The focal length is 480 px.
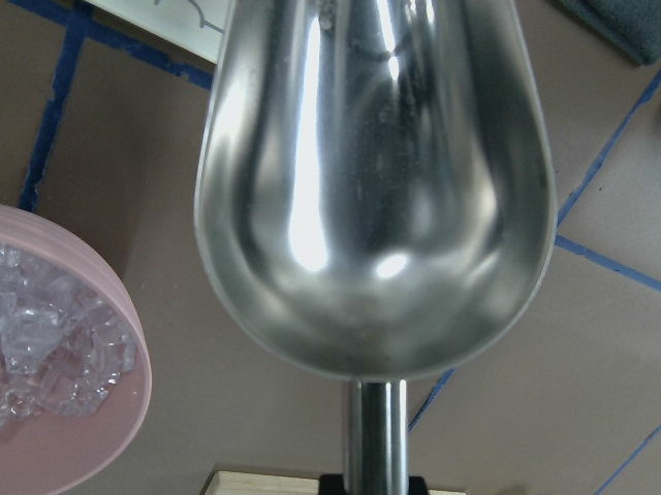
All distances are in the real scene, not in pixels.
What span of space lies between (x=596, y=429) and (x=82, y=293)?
638 mm

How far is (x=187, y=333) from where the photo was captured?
383 millimetres

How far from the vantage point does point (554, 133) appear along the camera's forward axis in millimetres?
384

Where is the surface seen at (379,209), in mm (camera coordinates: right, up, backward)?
(14, 11, -139)

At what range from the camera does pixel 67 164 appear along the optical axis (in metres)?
0.299

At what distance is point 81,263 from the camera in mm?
245

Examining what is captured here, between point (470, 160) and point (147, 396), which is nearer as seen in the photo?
point (470, 160)

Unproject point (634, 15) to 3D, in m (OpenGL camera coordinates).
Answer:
(0.213, 0.162, -0.333)

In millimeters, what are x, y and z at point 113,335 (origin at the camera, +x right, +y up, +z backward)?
(-135, -55, -294)

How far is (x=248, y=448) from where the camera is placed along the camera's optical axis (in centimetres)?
46.4

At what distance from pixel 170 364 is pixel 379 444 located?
0.316 meters

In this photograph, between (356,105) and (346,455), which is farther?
(356,105)

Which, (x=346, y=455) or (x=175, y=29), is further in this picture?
(x=175, y=29)

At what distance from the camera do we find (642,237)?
47.1 cm

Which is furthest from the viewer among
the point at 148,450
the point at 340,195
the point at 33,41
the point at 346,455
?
the point at 148,450

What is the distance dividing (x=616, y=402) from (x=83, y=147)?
0.654 meters

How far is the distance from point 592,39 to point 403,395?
0.347 meters

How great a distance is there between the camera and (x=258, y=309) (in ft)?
0.437

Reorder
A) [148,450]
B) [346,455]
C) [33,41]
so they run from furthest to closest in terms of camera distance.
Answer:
1. [148,450]
2. [33,41]
3. [346,455]

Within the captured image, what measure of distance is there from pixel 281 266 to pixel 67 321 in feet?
0.707

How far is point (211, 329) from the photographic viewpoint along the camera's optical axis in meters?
0.387

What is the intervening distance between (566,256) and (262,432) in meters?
0.336

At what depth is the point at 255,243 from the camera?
0.450 ft
